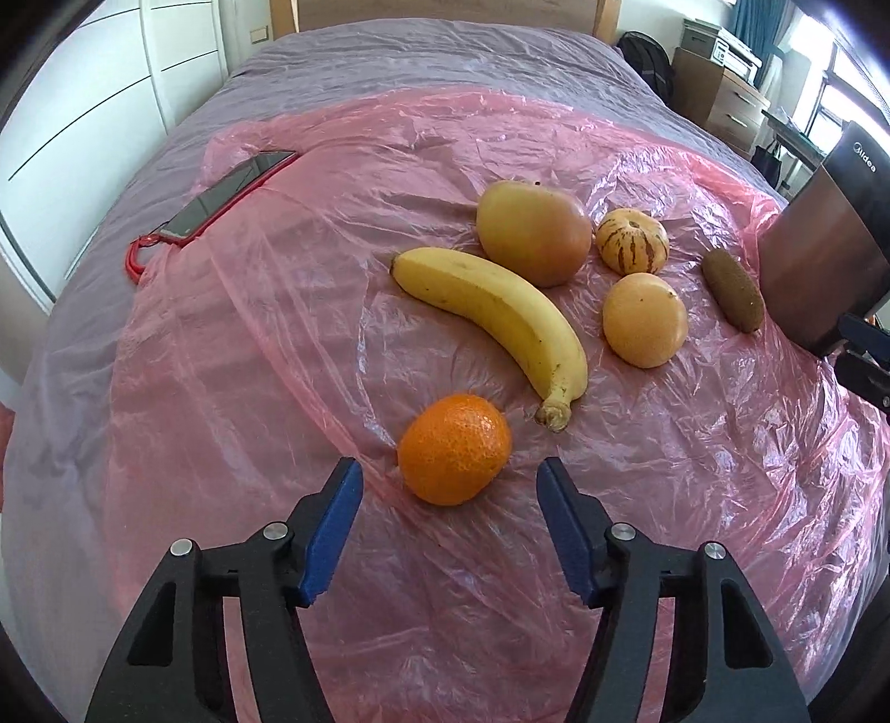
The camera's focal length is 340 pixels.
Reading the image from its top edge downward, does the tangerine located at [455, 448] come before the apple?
no
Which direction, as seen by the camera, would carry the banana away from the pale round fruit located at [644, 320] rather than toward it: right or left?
left
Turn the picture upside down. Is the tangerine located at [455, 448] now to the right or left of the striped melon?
right
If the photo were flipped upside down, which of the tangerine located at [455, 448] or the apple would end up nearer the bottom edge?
the apple
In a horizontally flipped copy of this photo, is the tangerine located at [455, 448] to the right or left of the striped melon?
right
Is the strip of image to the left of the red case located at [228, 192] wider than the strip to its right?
no
